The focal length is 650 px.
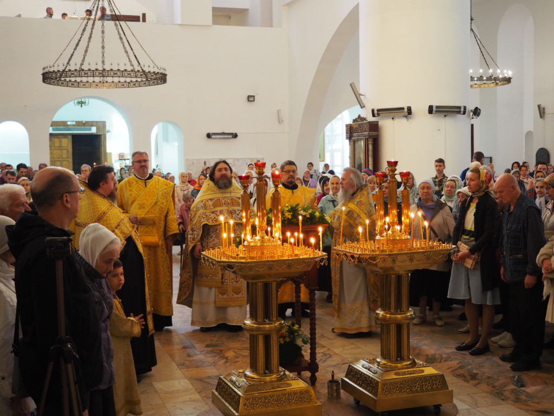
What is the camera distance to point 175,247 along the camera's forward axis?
14.5m

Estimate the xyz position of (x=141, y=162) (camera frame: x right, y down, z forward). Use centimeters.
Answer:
(-129, -43, 614)

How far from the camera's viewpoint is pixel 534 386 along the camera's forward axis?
15.7 feet

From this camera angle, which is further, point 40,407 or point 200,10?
point 200,10

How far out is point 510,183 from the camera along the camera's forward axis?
17.2 feet

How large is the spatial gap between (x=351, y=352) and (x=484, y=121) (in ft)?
57.1

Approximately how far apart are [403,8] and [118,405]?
11324mm

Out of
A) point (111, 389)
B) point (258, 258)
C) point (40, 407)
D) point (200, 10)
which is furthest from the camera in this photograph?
point (200, 10)

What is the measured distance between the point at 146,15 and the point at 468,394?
1988cm

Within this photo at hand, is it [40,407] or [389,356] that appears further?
[389,356]

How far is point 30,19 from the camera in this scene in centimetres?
1756

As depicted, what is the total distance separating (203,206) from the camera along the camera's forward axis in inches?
261

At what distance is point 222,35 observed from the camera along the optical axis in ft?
63.1

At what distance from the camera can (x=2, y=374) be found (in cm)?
288

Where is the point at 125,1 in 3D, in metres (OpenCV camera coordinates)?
(-5.04, -6.88, 21.56)

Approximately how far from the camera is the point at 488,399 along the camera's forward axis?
4562 millimetres

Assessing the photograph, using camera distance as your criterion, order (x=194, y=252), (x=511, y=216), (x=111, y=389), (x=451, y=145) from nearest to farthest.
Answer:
(x=111, y=389) → (x=511, y=216) → (x=194, y=252) → (x=451, y=145)

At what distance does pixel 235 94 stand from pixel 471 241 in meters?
14.4

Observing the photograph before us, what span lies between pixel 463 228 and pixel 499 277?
565 millimetres

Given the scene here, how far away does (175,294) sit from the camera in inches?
341

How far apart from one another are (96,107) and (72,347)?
2251cm

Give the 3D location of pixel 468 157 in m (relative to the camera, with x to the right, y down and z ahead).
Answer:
(4.20, -1.11, 14.16)

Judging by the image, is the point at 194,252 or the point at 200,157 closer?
the point at 194,252
